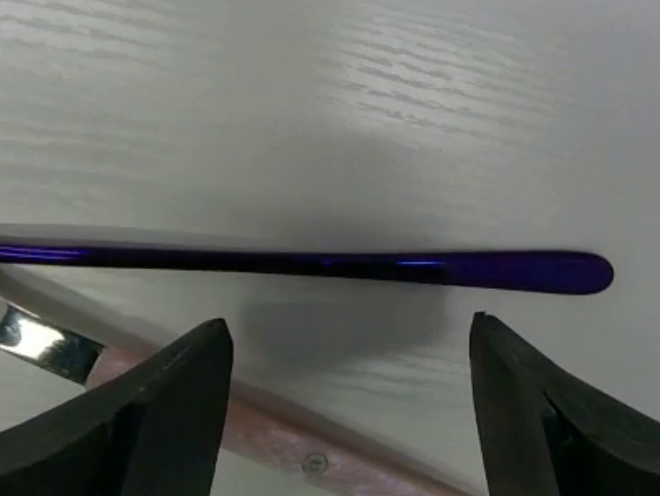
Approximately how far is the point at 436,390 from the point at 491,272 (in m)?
0.04

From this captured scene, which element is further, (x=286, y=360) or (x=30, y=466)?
(x=286, y=360)

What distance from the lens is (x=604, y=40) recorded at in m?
0.15

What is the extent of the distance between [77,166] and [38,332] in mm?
40

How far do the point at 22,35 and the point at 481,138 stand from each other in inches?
4.16

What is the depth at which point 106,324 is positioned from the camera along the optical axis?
0.16m

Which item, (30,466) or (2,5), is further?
(2,5)

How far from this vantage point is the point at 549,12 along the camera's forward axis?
152 mm

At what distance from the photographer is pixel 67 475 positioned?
71mm

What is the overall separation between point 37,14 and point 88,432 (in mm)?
99

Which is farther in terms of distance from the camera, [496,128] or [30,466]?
[496,128]

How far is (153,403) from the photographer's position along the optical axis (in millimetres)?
97

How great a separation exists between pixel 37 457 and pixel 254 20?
104 millimetres

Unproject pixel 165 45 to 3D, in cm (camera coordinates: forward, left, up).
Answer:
(14.7, 3.6, 4.5)

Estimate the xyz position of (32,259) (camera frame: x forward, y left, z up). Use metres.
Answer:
(0.155, 0.068, -0.003)

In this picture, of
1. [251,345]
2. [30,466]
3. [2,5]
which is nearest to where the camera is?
[30,466]

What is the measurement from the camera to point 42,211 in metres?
0.15

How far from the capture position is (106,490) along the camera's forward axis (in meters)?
0.08

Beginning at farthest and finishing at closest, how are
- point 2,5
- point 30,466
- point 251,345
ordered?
point 251,345 > point 2,5 > point 30,466

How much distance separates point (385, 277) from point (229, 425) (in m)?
0.06

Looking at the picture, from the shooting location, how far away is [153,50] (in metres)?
0.15

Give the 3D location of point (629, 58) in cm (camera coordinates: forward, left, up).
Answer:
(15.6, -7.4, 4.7)

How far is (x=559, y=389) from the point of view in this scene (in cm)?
9.6
